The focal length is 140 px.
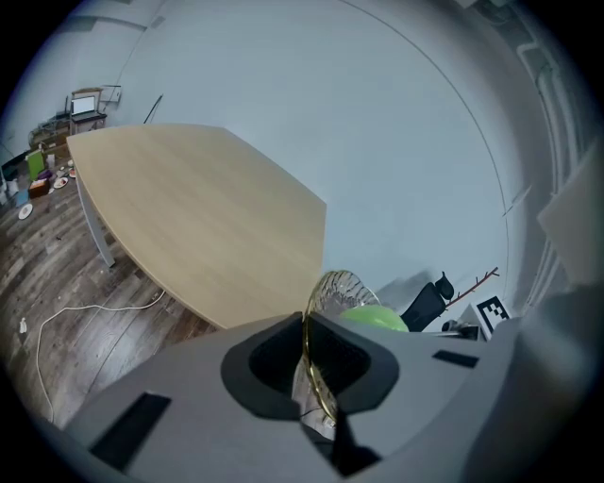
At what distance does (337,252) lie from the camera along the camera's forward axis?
4.104ft

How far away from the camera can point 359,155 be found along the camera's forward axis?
0.81 metres

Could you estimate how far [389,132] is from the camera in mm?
692

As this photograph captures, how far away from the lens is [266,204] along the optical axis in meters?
0.51

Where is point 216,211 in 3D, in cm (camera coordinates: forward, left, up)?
(33.0, 21.9, 7.8)

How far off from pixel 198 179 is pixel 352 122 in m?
0.92

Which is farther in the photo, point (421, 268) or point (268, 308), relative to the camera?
point (421, 268)

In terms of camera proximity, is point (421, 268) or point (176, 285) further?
point (421, 268)

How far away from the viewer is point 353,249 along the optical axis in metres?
1.21

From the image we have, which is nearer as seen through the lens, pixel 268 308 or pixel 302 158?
pixel 268 308

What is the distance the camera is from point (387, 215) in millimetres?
990

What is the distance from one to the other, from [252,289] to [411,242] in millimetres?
1326

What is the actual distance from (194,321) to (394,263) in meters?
1.61

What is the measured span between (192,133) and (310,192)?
0.78m

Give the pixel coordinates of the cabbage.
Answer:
(379,319)

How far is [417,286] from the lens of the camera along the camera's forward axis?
51.10 inches

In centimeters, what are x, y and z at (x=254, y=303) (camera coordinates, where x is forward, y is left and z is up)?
(24.7, 8.9, -11.5)

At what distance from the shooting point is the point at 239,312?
21.8cm
